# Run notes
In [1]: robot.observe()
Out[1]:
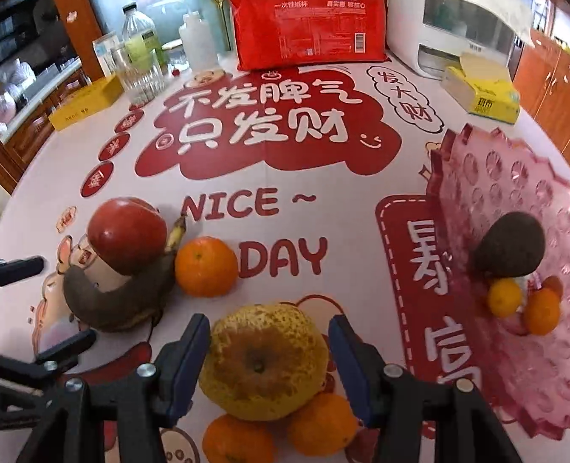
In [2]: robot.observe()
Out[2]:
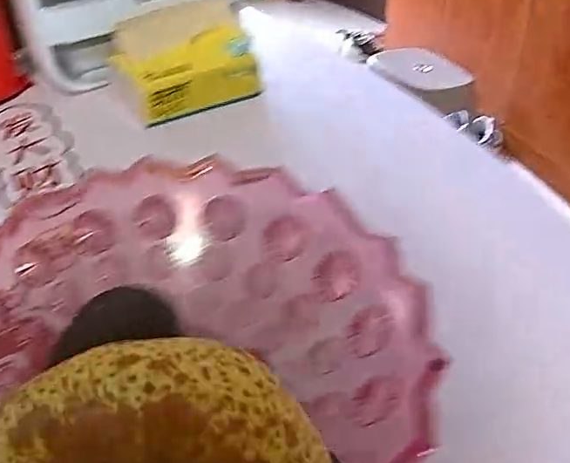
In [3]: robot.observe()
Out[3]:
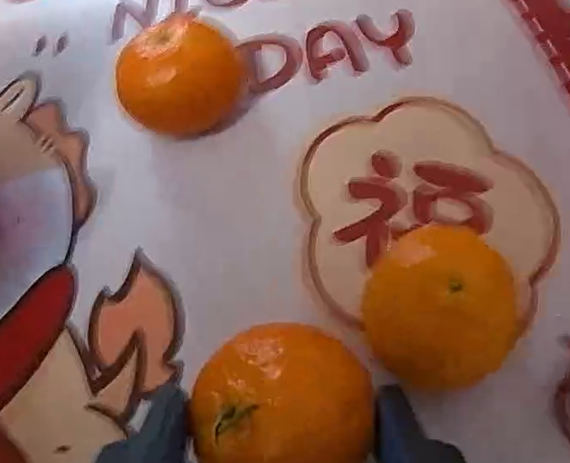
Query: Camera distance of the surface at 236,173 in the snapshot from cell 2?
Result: 13.5 inches.
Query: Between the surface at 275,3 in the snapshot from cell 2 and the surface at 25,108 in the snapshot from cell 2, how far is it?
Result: 110.8 inches.
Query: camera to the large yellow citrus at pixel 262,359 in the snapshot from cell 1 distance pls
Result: 4.3 inches.
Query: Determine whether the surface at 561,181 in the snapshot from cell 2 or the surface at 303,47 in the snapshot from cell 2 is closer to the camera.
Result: The surface at 303,47 in the snapshot from cell 2.
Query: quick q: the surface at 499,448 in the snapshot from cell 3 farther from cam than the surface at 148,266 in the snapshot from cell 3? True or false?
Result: False.
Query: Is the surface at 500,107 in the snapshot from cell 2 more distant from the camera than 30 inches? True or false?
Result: True.
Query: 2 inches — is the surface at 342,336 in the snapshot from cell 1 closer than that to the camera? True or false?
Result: False.
